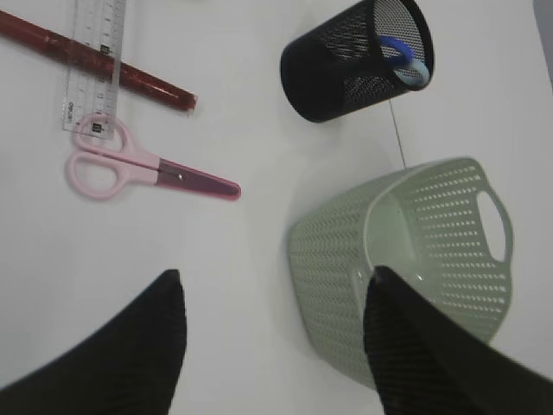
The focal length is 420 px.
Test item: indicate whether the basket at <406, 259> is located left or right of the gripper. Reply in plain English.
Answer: In this image, the basket at <406, 259> sits on the gripper's right.
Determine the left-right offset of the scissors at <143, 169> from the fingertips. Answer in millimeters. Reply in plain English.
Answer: Lining my fingers up with the scissors at <143, 169> takes a sideways move of 82 mm left.
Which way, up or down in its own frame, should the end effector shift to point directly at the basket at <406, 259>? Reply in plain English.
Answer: To aim directly at the basket at <406, 259>, the end effector must shift, in its own frame, down.
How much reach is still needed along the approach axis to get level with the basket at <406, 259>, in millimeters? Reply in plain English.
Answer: Counting only the direction the gripper points, the basket at <406, 259> is ahead of the jaw tips by 281 mm.
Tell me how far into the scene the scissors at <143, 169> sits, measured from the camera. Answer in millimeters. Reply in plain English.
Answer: Along the camera's viewing axis, the scissors at <143, 169> are 276 mm out.
